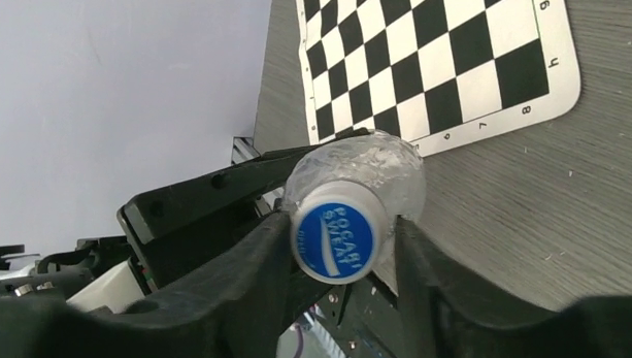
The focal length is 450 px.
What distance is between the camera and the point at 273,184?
0.761 feet

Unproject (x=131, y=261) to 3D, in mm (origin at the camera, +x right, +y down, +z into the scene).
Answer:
(-88, 39, 220)

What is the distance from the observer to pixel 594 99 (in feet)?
0.796

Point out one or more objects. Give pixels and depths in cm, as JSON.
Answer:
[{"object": "black-and-white checkerboard mat", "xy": [427, 30], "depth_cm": 36.0}, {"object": "white cap", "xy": [342, 240], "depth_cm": 13.7}]

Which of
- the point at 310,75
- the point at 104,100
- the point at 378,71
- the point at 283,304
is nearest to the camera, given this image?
the point at 283,304

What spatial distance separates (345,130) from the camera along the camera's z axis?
475 millimetres

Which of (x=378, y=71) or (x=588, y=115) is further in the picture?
(x=378, y=71)

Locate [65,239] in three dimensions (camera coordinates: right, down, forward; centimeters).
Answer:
(-39.5, 9.6, 73.5)

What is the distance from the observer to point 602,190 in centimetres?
24.1

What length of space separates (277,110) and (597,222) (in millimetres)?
459

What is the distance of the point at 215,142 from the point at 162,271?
22.89 inches

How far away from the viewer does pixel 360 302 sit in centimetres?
46.3

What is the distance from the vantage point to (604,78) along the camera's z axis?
0.237 meters

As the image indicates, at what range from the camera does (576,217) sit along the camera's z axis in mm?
254

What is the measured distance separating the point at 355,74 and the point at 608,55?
25.5 cm

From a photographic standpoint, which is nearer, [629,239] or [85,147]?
[629,239]

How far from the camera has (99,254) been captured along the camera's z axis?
12.79 inches

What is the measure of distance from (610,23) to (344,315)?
1.218 feet
